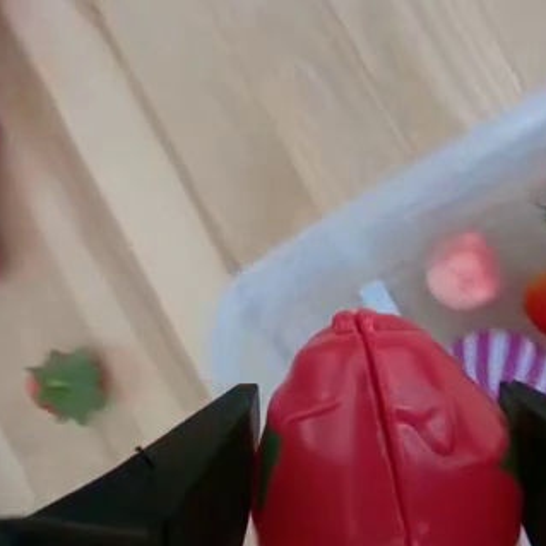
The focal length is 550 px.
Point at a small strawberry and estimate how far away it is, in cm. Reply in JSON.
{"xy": [65, 384], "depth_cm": 26.9}
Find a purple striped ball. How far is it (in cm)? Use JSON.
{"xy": [502, 358], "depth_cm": 19.0}
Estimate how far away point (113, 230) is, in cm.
27.7
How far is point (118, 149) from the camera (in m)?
0.269
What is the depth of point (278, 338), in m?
0.258
